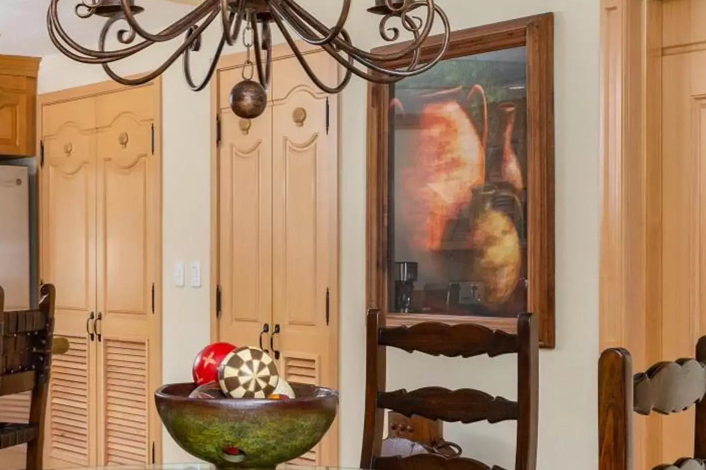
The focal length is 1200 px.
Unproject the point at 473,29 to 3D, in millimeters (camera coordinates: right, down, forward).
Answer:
(377, -653, 3902)

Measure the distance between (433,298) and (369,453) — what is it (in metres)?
1.23

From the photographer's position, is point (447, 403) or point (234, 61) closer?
point (447, 403)

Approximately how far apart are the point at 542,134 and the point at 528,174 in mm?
132

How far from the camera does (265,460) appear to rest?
1.90m

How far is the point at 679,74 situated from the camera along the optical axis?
11.7ft

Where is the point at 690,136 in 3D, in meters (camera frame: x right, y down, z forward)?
(0.95, -0.28, 3.55)

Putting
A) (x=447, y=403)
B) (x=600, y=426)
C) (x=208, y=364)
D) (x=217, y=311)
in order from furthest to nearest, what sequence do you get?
(x=217, y=311) > (x=447, y=403) > (x=208, y=364) > (x=600, y=426)

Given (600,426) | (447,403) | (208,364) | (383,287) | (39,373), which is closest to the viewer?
(600,426)

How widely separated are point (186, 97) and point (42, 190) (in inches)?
60.3

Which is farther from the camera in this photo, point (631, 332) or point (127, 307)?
point (127, 307)

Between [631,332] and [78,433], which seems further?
[78,433]

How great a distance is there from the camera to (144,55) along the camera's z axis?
18.4ft

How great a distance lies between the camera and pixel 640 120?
3.54 m

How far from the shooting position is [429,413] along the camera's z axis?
8.80ft

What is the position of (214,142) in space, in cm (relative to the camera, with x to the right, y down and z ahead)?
(-58, -39, 501)

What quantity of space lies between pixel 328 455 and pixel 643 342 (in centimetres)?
135

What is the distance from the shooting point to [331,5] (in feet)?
14.8

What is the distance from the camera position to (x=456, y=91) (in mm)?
3981

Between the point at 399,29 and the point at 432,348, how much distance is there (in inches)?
27.1

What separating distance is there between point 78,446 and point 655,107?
3.68 metres

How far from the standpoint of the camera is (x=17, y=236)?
646 centimetres

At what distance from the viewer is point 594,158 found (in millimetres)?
3593
